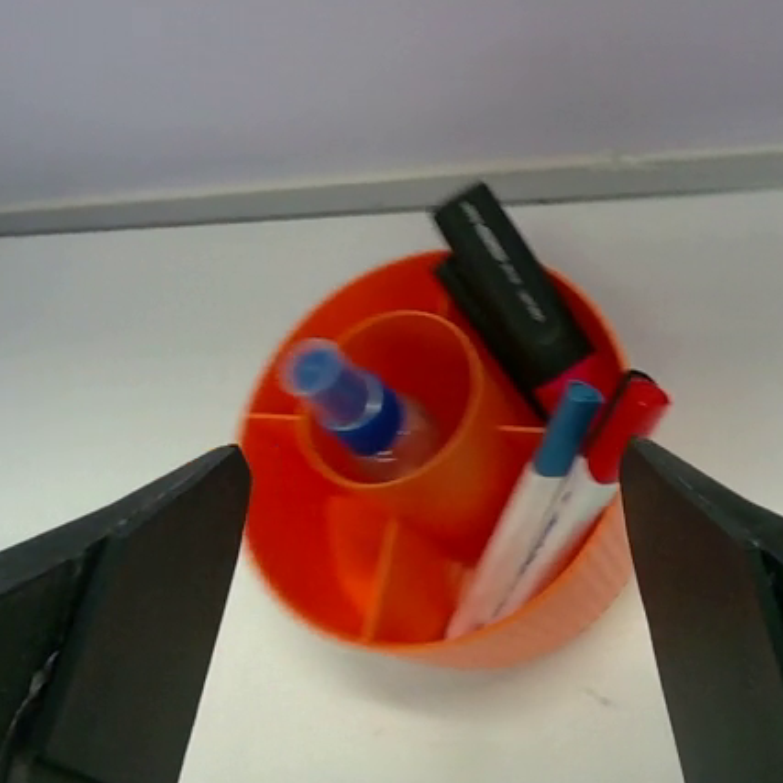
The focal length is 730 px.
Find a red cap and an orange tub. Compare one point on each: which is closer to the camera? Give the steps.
Red cap: pixel (640, 400), depth ≈ 20.4 cm
Orange tub: pixel (400, 562), depth ≈ 23.8 cm
Comparison: 20.4 < 23.8
Answer: red cap
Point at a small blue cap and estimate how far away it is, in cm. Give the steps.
Pixel: (574, 413)
Edges: (545, 475), (588, 386)
Size in the image = sqrt((588 - 545)^2 + (475 - 386)^2) = 99 px
Physical size ≈ 3.1 cm
Distance = focal length * physical size / size in the image = 730 * 3.1 / 99 = 22.9 cm
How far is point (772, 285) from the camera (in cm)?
33.7
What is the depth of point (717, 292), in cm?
34.5
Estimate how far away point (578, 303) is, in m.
0.260
